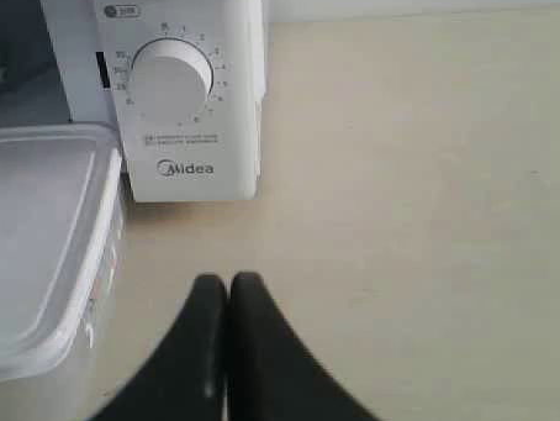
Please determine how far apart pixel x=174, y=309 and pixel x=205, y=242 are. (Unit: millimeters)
55 millimeters

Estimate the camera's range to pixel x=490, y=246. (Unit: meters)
0.376 meters

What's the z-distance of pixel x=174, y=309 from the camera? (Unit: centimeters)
34.6 centimeters

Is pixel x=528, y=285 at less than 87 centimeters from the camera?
Yes

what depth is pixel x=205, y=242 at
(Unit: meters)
0.387 meters

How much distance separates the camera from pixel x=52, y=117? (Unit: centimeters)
41.8 centimeters

